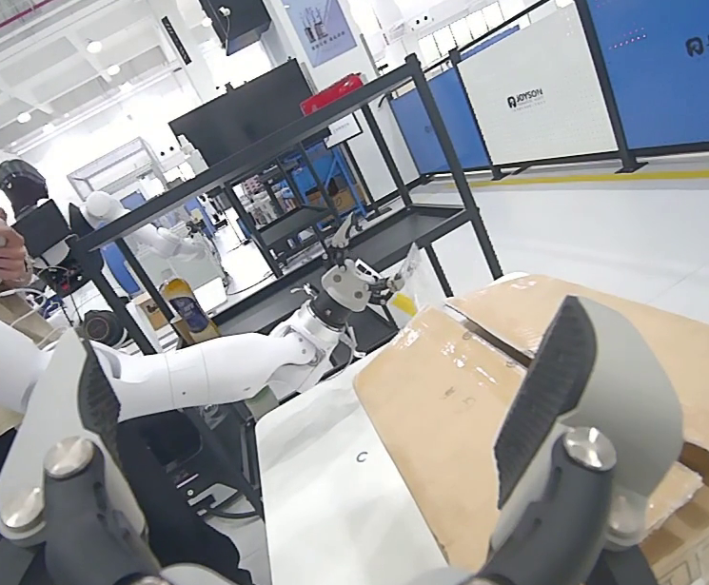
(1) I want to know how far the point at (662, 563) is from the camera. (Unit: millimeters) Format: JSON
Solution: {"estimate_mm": 211}
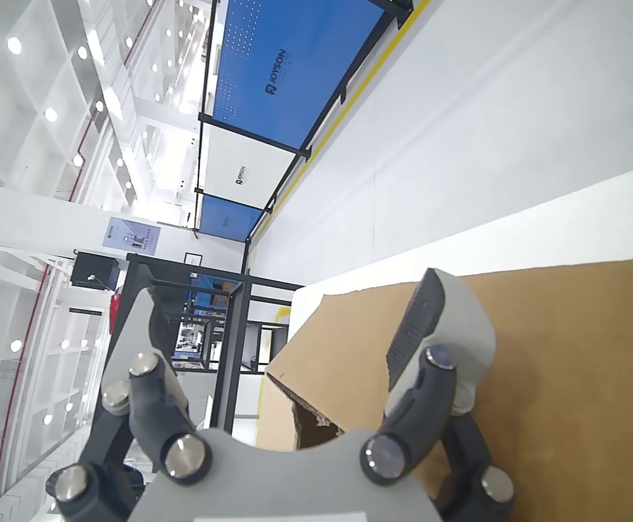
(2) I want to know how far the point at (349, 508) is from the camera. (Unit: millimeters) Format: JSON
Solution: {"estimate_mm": 53}
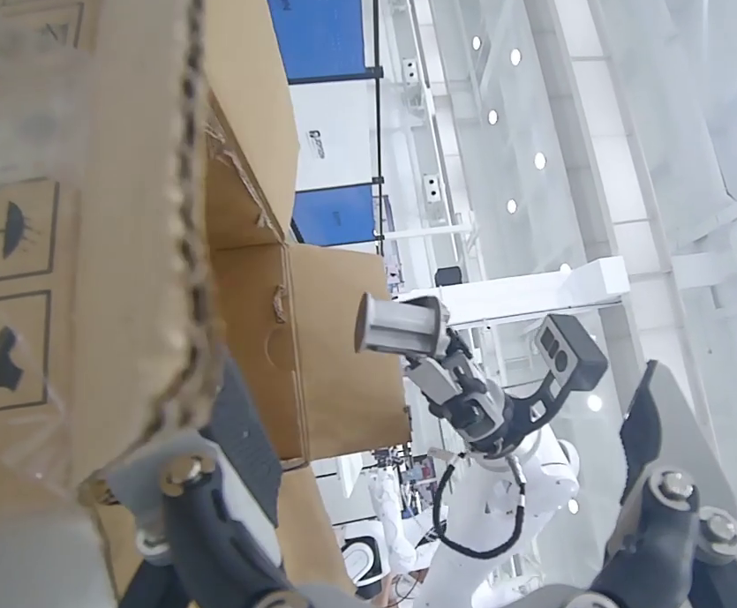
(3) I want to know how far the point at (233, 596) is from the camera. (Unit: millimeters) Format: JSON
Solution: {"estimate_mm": 64}
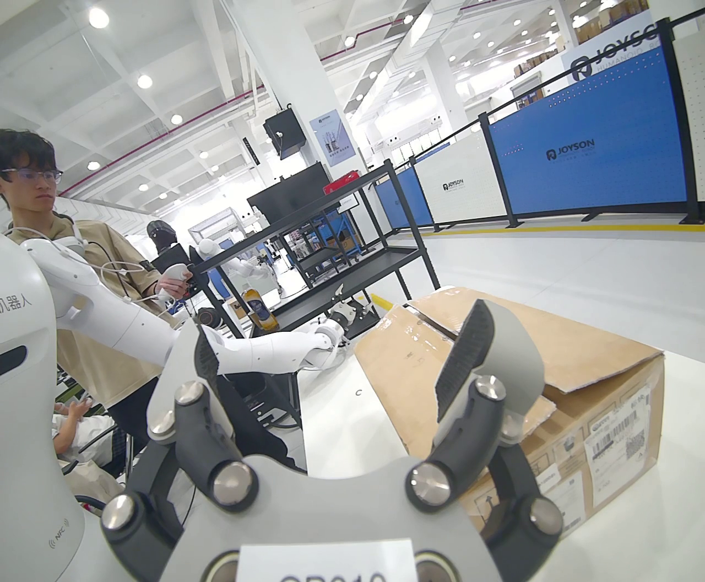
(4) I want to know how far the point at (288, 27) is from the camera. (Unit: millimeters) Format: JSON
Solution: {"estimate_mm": 3124}
